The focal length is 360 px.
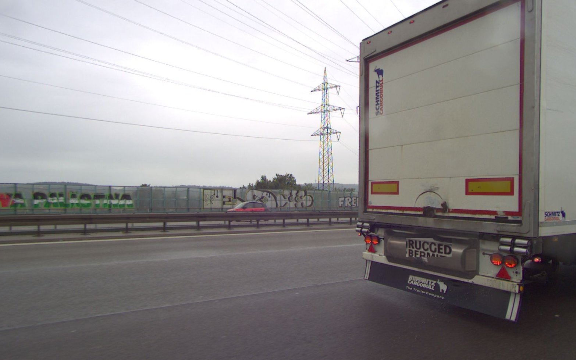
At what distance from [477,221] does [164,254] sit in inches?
251

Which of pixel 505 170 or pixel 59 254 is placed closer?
pixel 505 170

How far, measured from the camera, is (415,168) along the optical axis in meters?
3.71

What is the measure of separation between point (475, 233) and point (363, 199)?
1179 mm

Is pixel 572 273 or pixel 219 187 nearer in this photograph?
pixel 572 273

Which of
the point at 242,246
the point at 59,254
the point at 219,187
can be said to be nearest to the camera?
the point at 59,254

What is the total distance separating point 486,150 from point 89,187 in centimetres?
3192

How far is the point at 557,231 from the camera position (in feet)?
13.8

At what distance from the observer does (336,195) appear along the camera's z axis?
15.2 feet

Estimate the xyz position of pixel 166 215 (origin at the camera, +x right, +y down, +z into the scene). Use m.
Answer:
(-4.50, 1.28, 13.12)

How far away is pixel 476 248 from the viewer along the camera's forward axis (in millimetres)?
3345

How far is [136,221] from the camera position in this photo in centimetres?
1335

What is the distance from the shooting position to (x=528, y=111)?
3949 mm

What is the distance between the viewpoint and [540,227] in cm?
384

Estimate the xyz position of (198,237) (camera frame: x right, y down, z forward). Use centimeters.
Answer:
(-270, 167, 1069)

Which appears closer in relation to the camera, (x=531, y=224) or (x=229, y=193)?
(x=531, y=224)

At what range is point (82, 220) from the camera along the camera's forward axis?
11.9m

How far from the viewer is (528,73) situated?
155 inches

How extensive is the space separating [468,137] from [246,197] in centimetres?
3474

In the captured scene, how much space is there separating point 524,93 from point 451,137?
1079mm

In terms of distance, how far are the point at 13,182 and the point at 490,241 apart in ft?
107

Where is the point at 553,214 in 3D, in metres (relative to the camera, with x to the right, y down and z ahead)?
(2.93, 0.37, 4.16)

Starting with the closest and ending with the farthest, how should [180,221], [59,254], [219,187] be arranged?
[59,254], [180,221], [219,187]
